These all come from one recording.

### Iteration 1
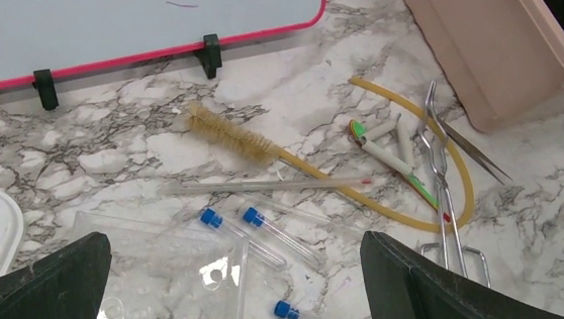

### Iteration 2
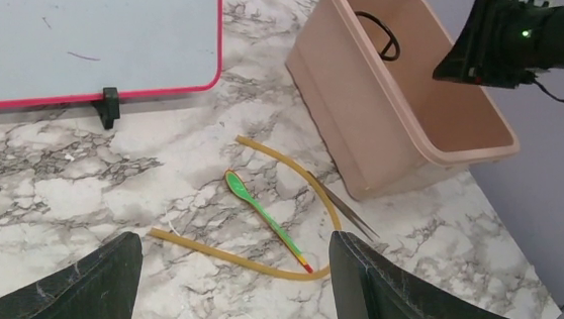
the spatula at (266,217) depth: 48 cm
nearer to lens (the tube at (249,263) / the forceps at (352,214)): The tube
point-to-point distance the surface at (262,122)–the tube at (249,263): 20 cm
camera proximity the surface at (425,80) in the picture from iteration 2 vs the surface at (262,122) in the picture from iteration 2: The surface at (262,122) in the picture from iteration 2
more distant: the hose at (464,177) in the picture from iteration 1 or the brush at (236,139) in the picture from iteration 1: The hose
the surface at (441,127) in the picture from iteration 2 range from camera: 66 cm
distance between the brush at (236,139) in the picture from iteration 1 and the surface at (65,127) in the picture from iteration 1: 15 cm
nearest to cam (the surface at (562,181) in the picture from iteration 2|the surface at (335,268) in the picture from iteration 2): The surface at (335,268) in the picture from iteration 2
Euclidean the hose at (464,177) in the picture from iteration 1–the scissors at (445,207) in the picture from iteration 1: 5 cm
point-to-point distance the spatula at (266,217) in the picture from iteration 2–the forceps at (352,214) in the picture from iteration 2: 13 cm
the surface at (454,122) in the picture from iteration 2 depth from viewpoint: 65 cm
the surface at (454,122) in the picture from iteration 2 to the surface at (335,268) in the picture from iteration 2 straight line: 57 cm
